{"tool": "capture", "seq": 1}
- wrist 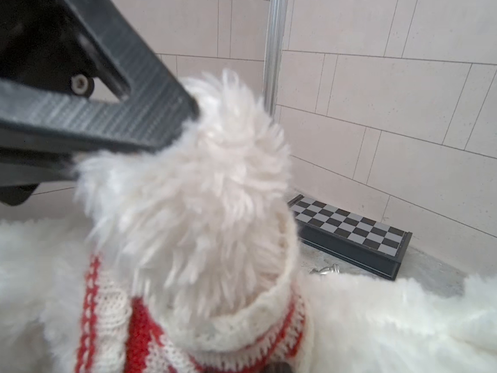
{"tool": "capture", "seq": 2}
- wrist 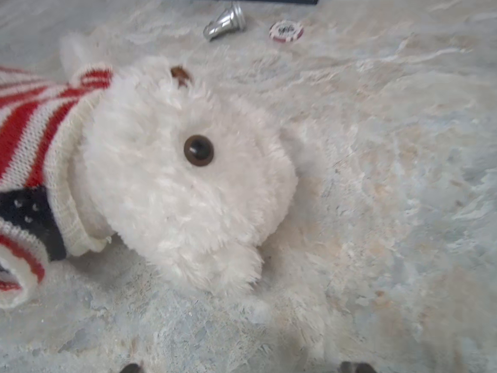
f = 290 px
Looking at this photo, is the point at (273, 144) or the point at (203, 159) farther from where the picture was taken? Of the point at (273, 144) and the point at (203, 159), the one sitting further away is the point at (273, 144).
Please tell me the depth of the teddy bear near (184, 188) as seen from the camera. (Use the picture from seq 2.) The distance from the camera to the teddy bear near (184, 188) is 14.4 cm.
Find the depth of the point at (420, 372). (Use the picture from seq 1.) Seen from the camera, the point at (420, 372) lies at a depth of 8.9 cm.
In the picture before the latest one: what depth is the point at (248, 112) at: The point at (248, 112) sits 6.6 cm from the camera.
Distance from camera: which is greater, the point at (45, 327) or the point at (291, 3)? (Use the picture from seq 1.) Of the point at (45, 327) and the point at (291, 3), the more distant from the viewpoint is the point at (291, 3).
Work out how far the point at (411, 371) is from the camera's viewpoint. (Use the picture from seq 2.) The point at (411, 371) is at a depth of 15.7 cm.
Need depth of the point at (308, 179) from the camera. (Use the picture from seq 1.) The distance from the camera to the point at (308, 179) comes out to 83.3 cm.
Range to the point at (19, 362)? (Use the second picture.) Along the camera's viewing axis, the point at (19, 362) is 17.3 cm out.
